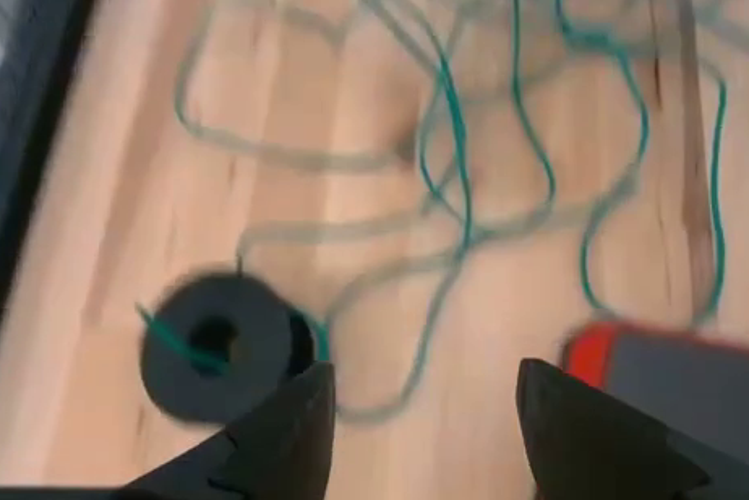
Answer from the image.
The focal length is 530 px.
> From where this photo was taken, how far away is the small black spool? Use inches.
8.7 inches.
> Whether the small black spool is to the gripper's right. Write 1 for yes and 0 for no.
0
